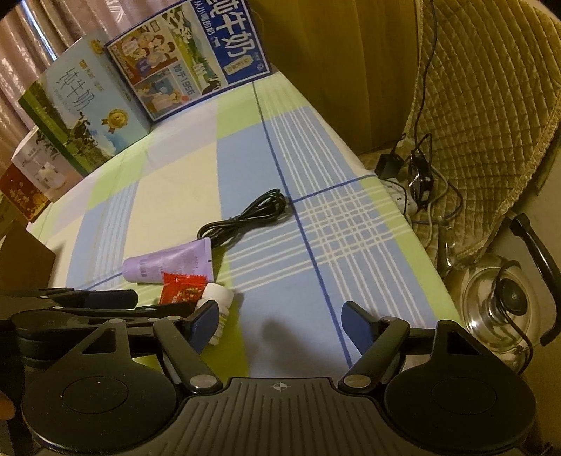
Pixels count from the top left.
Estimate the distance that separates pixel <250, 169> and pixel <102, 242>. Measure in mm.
Roughly 247mm.
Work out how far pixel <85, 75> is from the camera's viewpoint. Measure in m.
It's roughly 0.305m from the lens.
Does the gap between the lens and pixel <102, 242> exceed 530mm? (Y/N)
N.
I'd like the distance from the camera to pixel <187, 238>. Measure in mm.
279mm, roughly.
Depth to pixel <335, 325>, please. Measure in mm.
189mm from the camera.
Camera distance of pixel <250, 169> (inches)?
Roughly 12.2in from the viewpoint.
